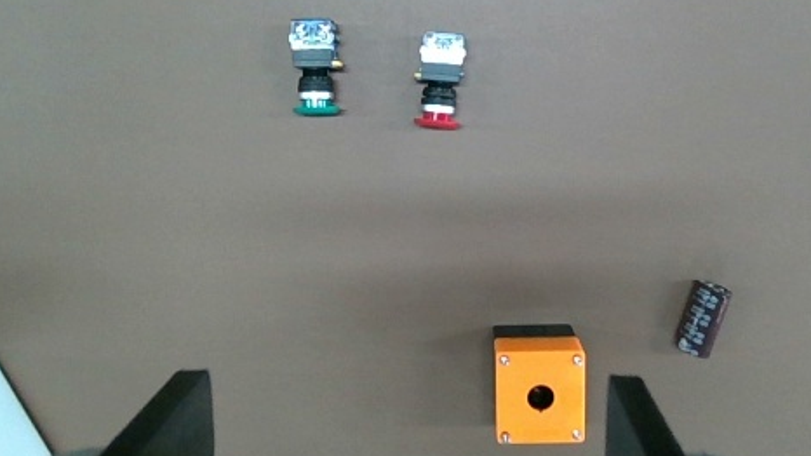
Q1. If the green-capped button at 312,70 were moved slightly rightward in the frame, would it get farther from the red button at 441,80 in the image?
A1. no

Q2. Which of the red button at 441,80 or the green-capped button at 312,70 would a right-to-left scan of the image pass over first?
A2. the red button

